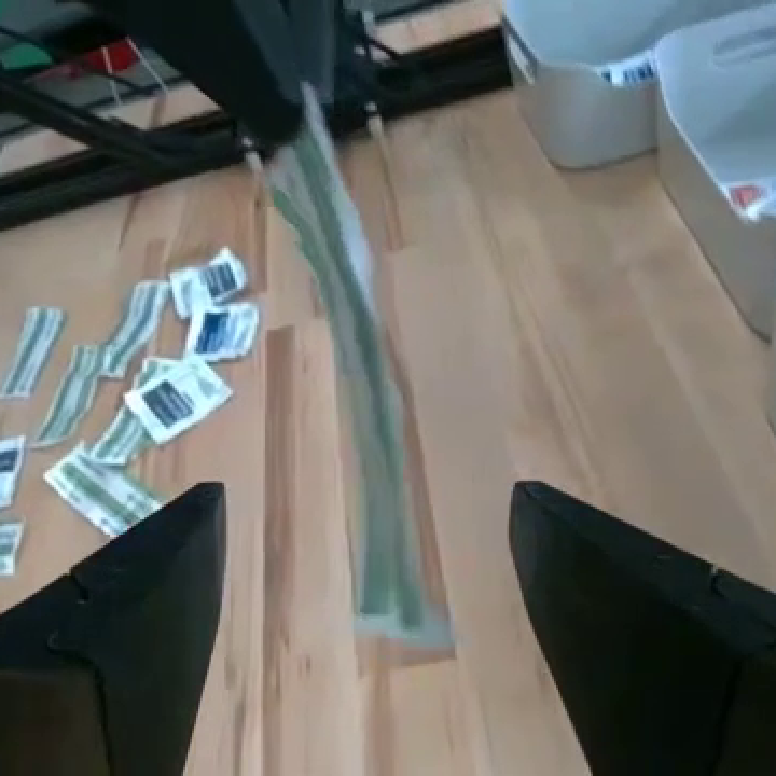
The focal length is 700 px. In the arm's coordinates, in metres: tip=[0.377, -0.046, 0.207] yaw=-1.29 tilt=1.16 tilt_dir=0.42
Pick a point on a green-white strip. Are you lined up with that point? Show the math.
Green-white strip: pixel (72, 402)
Going straight down, the gripper lands: below the image
Offset right in the image ≈ -0.240 m
Offset up in the image ≈ 0.258 m
Image right, in the arm's axes = (cos(yaw), sin(yaw)) = (cos(-1.29), sin(-1.29)) = (0.277, -0.961)
Image up, in the arm's axes = (-sin(yaw), cos(yaw)) = (0.961, 0.277)
Move = offset right × image right + offset up × image up = -0.240 × (0.277, -0.961) + 0.258 × (0.961, 0.277) = (0.181, 0.302) m
New position = tip + move = (0.377, -0.046) + (0.181, 0.302) = (0.558, 0.256) m
Distance to move = √(0.181² + 0.302²) = 0.352 m
Lined up (within 0.02 m)? 0.352 ≥ 0.02, so no
